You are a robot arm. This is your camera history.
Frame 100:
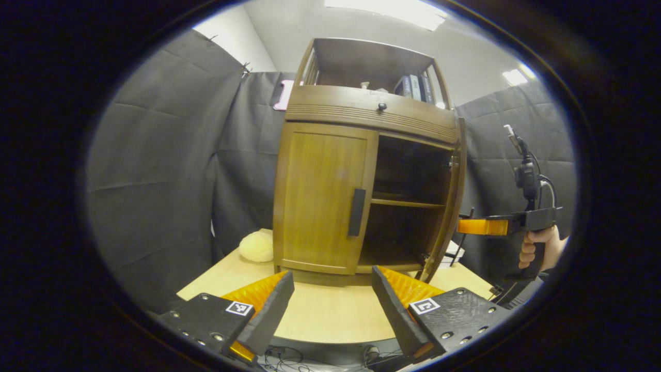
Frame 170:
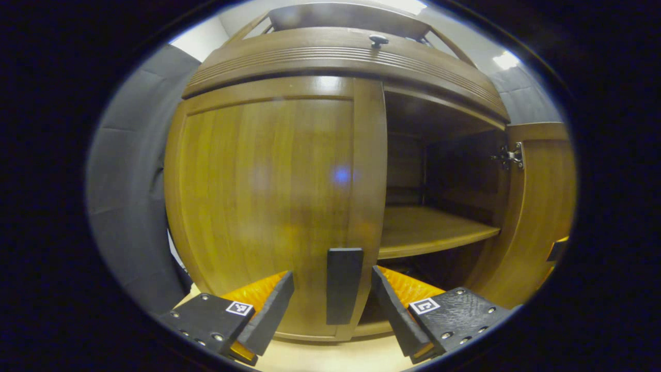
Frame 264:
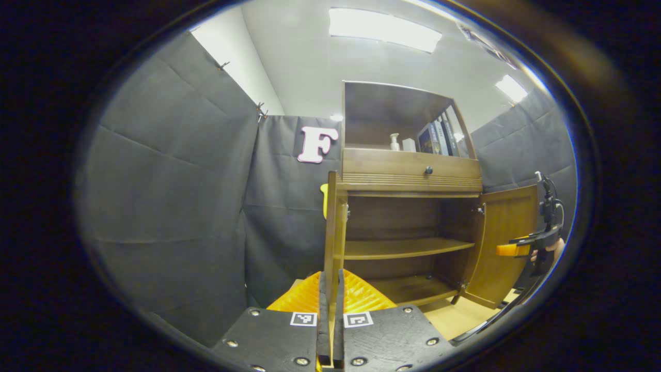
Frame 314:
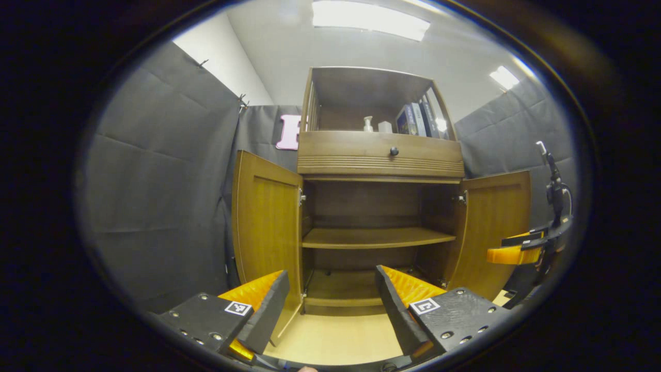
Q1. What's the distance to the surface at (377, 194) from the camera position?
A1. 60 centimetres

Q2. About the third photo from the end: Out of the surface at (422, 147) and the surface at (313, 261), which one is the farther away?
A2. The surface at (422, 147)

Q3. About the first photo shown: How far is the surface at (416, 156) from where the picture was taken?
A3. 69 centimetres

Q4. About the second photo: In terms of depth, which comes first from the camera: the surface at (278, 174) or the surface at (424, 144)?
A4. The surface at (278, 174)

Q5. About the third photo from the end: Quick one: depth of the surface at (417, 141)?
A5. 39 centimetres

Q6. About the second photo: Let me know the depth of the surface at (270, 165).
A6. 13 centimetres

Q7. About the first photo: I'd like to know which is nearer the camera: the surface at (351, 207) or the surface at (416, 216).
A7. The surface at (351, 207)

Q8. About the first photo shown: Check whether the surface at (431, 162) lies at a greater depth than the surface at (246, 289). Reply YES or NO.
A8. YES

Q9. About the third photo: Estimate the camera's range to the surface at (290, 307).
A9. 7 centimetres

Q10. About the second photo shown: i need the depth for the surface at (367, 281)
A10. 14 centimetres

